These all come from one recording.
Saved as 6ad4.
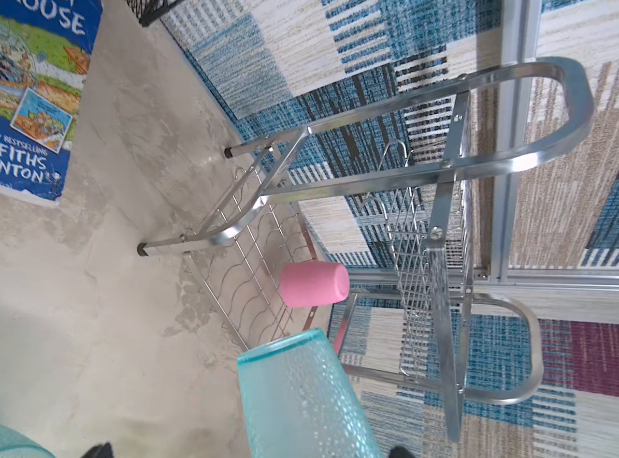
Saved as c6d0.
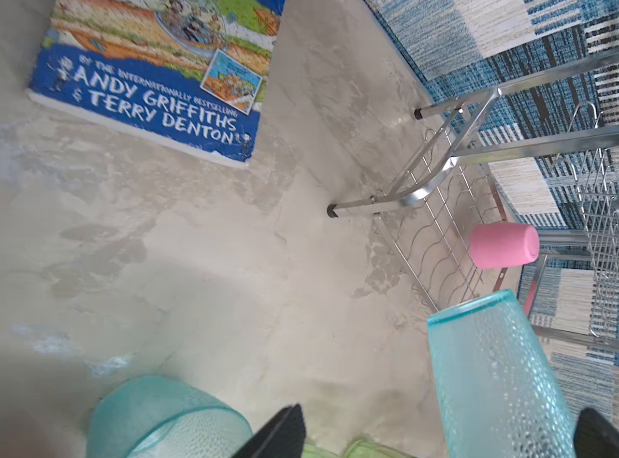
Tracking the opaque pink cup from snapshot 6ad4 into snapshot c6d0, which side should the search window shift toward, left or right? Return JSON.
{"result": "right"}
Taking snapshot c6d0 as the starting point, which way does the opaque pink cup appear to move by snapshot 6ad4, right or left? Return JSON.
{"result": "left"}
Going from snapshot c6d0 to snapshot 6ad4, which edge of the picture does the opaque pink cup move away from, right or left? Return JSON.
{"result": "right"}
